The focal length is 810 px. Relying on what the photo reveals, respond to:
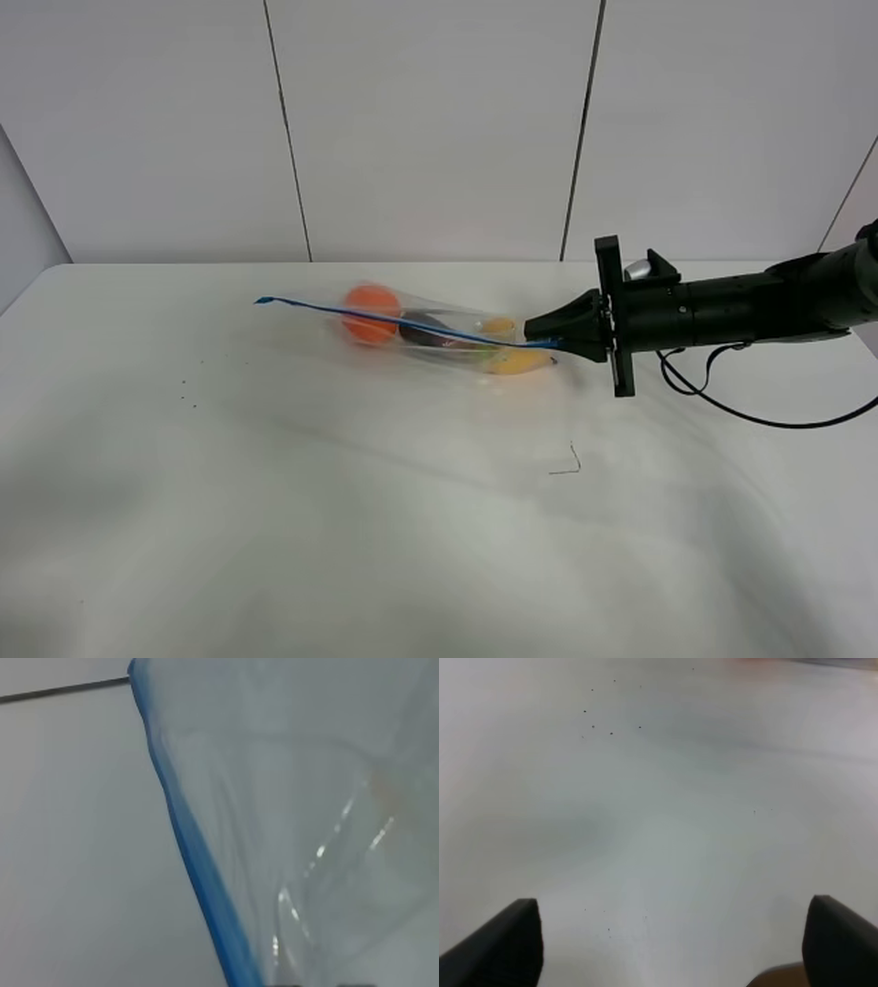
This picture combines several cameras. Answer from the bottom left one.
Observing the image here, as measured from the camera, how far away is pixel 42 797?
0.724 meters

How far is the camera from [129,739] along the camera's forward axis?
0.715 meters

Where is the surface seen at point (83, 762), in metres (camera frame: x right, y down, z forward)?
(-0.116, -0.051, 0.718)

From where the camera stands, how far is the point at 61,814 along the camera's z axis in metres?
0.734

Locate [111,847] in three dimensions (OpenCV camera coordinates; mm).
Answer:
(-98, 23, 758)

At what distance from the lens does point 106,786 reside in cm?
73.0

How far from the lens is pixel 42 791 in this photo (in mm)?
721

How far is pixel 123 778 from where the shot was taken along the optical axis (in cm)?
73.0

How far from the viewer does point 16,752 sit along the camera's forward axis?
2.317 feet

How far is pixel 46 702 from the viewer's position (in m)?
0.696

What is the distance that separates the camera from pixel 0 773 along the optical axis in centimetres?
71.0
